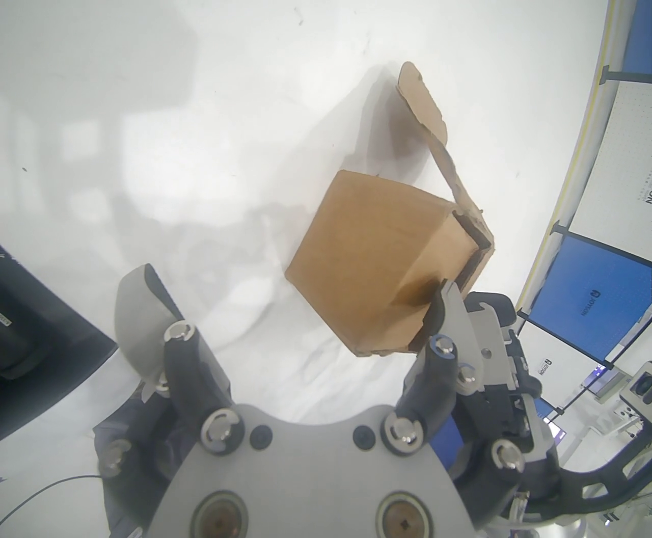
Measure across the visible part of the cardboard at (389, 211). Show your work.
Physical size ≈ 10.2 cm
Edges: (334, 178), (482, 268)
Size in pixels = √((482 - 334)² + (268 - 178)²) = 173 px
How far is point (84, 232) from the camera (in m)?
0.104
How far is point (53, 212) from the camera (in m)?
0.095
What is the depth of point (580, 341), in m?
2.750
